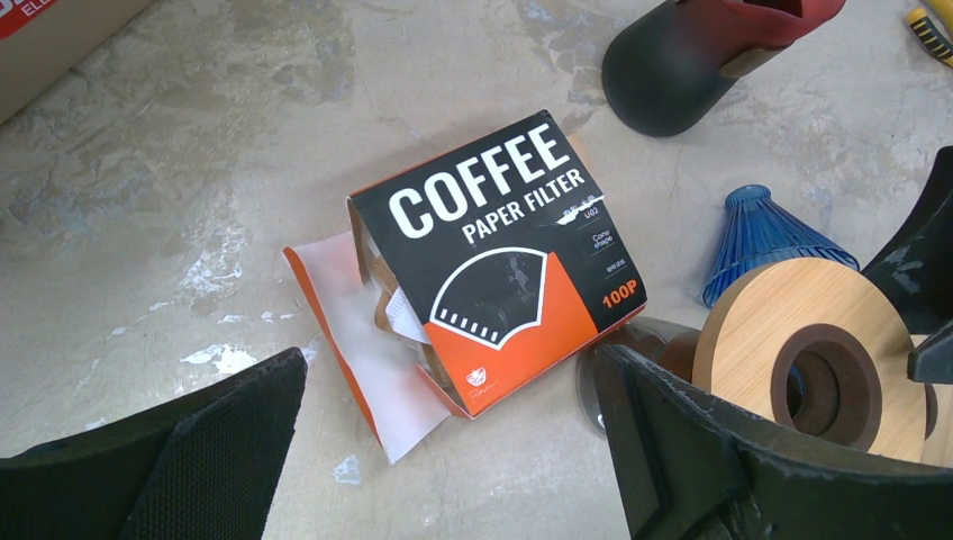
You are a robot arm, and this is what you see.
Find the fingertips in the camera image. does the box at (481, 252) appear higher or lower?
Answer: Higher.
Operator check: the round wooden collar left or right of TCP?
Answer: Right.
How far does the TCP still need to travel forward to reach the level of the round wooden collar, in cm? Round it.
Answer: 3 cm.
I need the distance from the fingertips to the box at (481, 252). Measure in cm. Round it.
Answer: 12 cm.
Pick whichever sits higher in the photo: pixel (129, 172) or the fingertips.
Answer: Pixel (129, 172).
